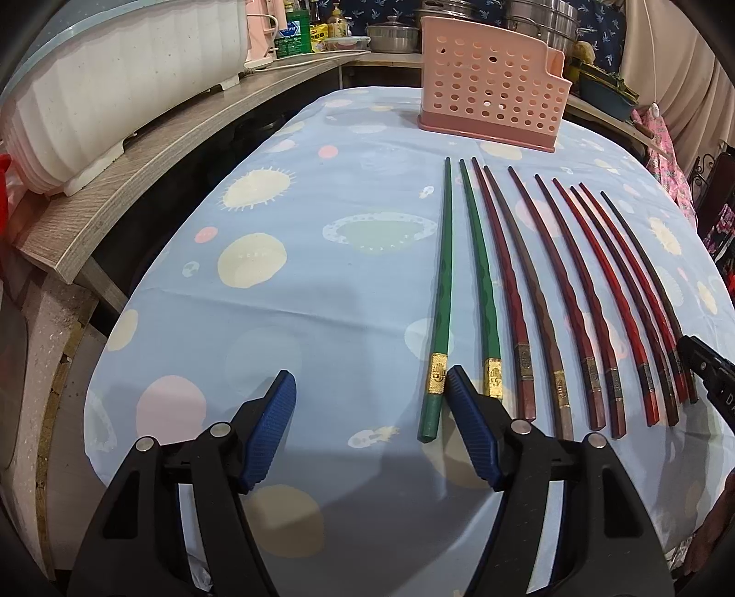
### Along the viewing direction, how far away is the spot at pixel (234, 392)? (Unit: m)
0.119 m, roughly.

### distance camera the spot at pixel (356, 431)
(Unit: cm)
Approximately 10.9 cm.

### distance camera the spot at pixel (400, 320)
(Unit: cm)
Roughly 14.1 cm.

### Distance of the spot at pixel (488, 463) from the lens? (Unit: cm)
The spot at pixel (488, 463) sits about 6.5 cm away.

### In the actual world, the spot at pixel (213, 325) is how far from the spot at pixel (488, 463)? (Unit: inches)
About 5.8 in, straight-line.

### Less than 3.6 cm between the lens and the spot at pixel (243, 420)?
no

